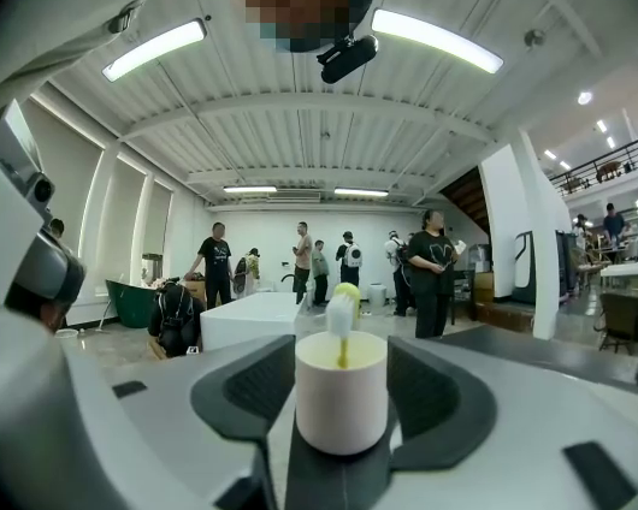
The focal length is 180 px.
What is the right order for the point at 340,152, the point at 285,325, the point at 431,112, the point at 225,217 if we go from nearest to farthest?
the point at 285,325 < the point at 431,112 < the point at 340,152 < the point at 225,217

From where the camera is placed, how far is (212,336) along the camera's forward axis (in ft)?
3.730

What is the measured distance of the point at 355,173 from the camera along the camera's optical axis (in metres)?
3.215

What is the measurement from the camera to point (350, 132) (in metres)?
2.186

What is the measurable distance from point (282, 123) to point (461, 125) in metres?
2.403

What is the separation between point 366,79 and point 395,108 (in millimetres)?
476

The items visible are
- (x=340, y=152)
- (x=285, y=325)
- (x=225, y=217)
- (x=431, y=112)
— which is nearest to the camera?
(x=285, y=325)

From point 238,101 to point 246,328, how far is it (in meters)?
2.185

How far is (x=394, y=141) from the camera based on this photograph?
230.7 cm

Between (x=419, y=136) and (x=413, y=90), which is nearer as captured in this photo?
(x=413, y=90)

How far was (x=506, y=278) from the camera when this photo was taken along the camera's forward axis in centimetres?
176.1

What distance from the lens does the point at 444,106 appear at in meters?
1.515

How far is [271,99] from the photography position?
152.9 centimetres

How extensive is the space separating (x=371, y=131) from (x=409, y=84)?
852 mm

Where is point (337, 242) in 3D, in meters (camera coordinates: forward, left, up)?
(3.891, -0.400, 0.273)

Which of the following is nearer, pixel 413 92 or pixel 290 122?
pixel 413 92

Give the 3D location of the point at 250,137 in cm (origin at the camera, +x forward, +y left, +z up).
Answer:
(229.2, 101.7, 167.4)

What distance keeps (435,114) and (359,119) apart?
97.0cm

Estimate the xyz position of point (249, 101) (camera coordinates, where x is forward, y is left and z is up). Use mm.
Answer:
(1528, 776, 1604)

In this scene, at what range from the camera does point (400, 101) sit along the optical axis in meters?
1.579

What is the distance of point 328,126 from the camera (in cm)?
208.8

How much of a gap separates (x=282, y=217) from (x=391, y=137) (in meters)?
2.719
